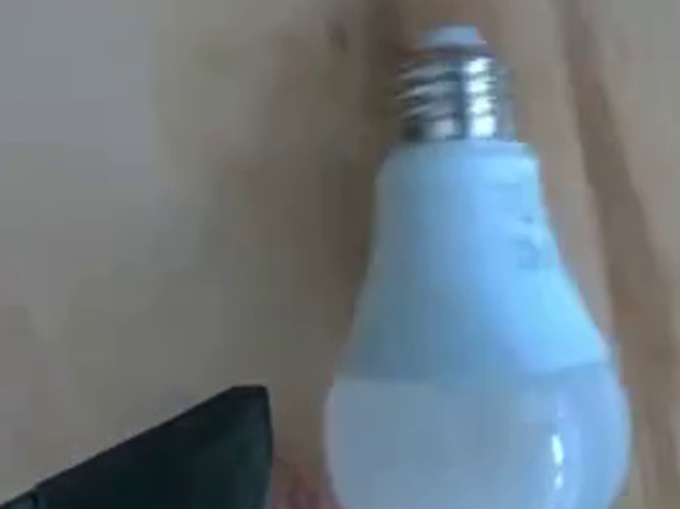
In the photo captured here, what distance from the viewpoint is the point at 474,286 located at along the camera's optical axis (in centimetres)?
14.8

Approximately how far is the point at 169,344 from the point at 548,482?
9.8cm

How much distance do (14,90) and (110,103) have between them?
0.021 meters

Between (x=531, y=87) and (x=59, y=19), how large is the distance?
0.101m

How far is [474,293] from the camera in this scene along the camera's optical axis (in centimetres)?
14.7

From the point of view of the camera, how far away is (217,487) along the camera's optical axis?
3.65 inches

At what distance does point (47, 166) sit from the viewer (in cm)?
19.7

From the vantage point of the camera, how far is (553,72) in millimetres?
173

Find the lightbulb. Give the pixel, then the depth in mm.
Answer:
[477,355], 143 mm

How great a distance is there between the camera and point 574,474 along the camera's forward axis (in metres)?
0.141

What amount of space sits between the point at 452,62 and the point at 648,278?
0.217 feet

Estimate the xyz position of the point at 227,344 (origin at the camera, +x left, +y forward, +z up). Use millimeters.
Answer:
(25, 199, -21)

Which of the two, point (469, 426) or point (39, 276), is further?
point (39, 276)

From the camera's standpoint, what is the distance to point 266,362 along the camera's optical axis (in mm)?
198

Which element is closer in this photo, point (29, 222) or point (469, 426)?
point (469, 426)

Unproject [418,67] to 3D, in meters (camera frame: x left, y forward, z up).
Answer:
(-0.017, 0.168, 0.038)

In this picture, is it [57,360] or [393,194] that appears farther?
[57,360]

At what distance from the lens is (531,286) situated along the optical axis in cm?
14.9
